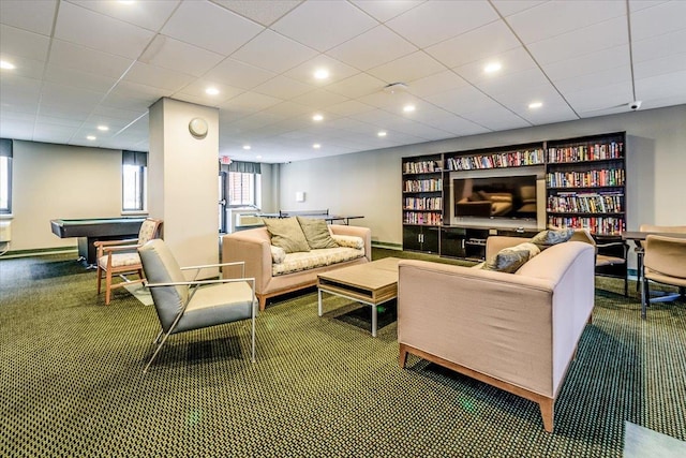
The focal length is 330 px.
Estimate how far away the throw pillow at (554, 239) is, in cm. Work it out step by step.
Opposite edges: (533, 243), (573, 229)
Real size ≈ 34.1 cm
Size in pixels = √((573 − 533)² + (243 − 229)²) = 42 px
Distance from the camera = focal length × real size ÷ size in pixels = 330 × 34.1 ÷ 42 = 267.9 cm
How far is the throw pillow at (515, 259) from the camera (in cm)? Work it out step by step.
Opposite edges: (482, 267), (540, 249)
Real size ≈ 36.3 cm
Size in pixels = √((540 − 482)² + (267 − 249)²) = 61 px
Distance from the camera = focal length × real size ÷ size in pixels = 330 × 36.3 ÷ 61 = 196.4 cm
